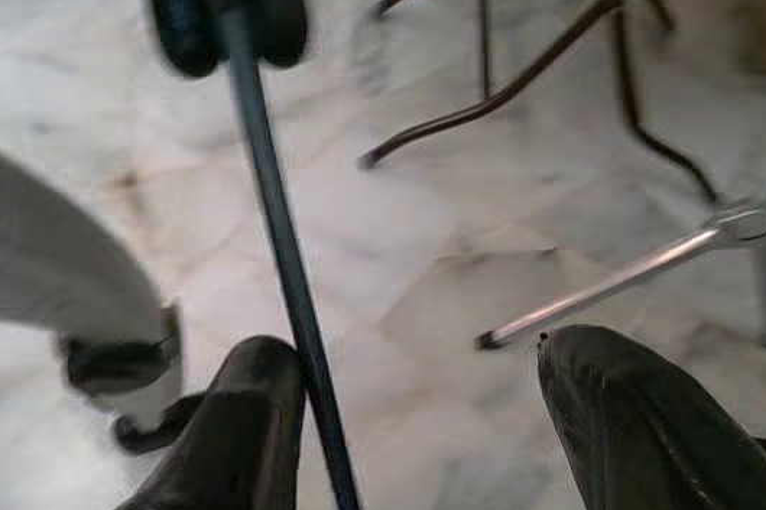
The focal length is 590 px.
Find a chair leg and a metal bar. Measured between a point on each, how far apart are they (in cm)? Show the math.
Chair leg: at (617, 19), depth ≈ 74.1 cm
Metal bar: at (694, 244), depth ≈ 68.3 cm
Difference across the image ≈ 30.1 cm
Depth difference = 74.1 - 68.3 = 5.8 cm
Total distance = sqrt(difference across the image^2 + depth difference^2) = sqrt(30.1^2 + 5.8^2) = 30.7 cm
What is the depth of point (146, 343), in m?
0.460
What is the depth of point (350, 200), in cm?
98.9
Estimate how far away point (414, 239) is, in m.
0.959
